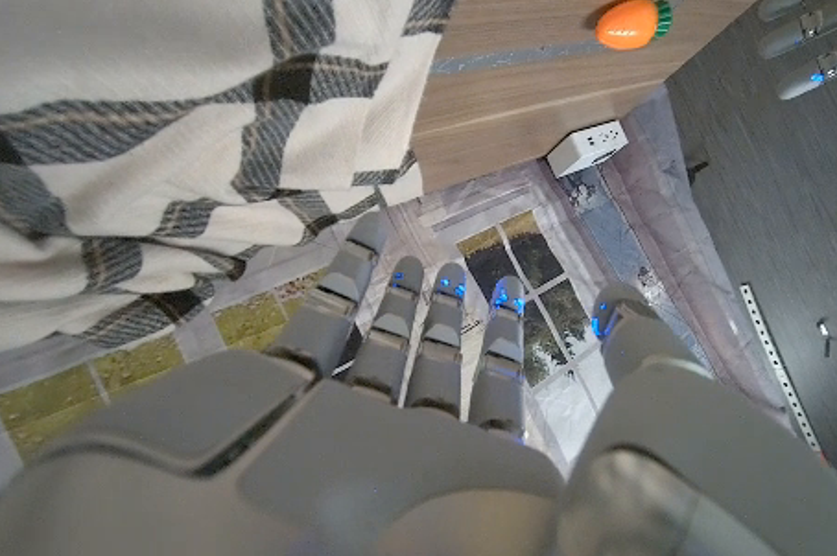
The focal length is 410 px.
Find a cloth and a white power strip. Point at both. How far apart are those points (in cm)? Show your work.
Cloth: at (144, 116), depth ≈ 22.6 cm
White power strip: at (596, 142), depth ≈ 74.0 cm
Gap in the image plane ≈ 44.2 cm
Depth gap = 74.0 - 22.6 = 51.4 cm
Total distance = √(gap in the image plane² + depth gap²) = √(44.2² + 51.4²) = 67.8 cm
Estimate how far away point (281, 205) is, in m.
0.415
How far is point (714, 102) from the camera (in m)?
1.773
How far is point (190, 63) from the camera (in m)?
0.217
